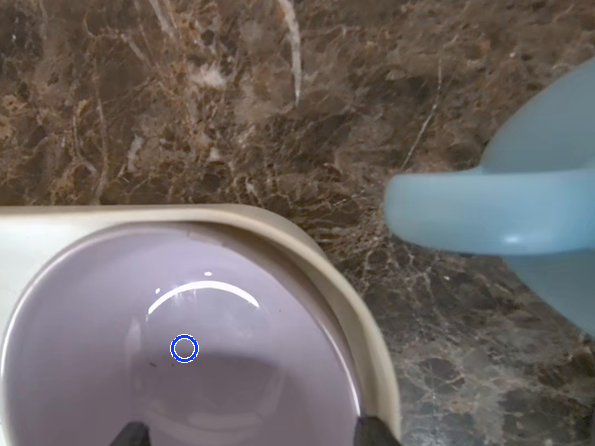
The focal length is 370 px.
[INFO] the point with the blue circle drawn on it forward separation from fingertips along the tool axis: 5.1 centimeters.
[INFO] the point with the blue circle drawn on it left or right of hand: Left.
